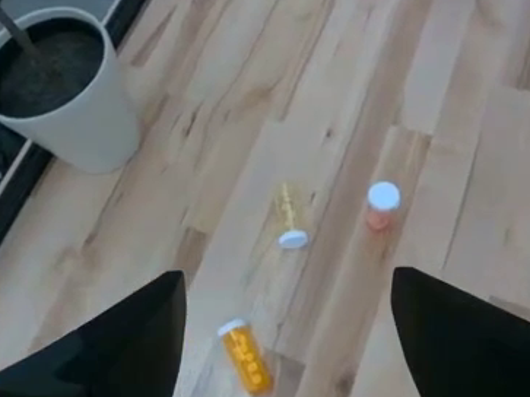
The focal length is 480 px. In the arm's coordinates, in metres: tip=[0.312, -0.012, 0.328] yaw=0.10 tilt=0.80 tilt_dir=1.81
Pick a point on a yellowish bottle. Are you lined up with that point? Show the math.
Yellowish bottle: at (235, 334)
Where the gripper would land, going straight down: (311, 394)
Error right in the image ≈ -0.065 m
Error up in the image ≈ 0.051 m
Image right, in the arm's axes = (cos(yaw), sin(yaw)) = (cos(0.10), sin(0.10)) = (0.995, 0.100)
Image up, in the arm's axes = (-sin(yaw), cos(yaw)) = (-0.100, 0.995)
Move = error right × image right + error up × image up = -0.065 × (0.995, 0.100) + 0.051 × (-0.100, 0.995) = (-0.070, 0.044) m
Target = tip + move = (0.312, -0.012) + (-0.070, 0.044) = (0.242, 0.032) m
Length of the move = √((-0.070)² + 0.044²) = 0.083 m
Lined up (within 0.02 m)? 0.083 ≥ 0.02, so no
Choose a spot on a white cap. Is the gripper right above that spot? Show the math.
White cap: at (386, 193)
Where the gripper would land, going straight down: (311, 394)
Error right in the image ≈ 0.075 m
Error up in the image ≈ 0.158 m
Image right, in the arm's axes = (cos(yaw), sin(yaw)) = (cos(0.10), sin(0.10)) = (0.995, 0.100)
Image up, in the arm's axes = (-sin(yaw), cos(yaw)) = (-0.100, 0.995)
Move = error right × image right + error up × image up = 0.075 × (0.995, 0.100) + 0.158 × (-0.100, 0.995) = (0.059, 0.165) m
Target = tip + move = (0.312, -0.012) + (0.059, 0.165) = (0.371, 0.153) m
Length of the move = √(0.059² + 0.165²) = 0.175 m
Lined up (within 0.02 m)? 0.175 ≥ 0.02, so no
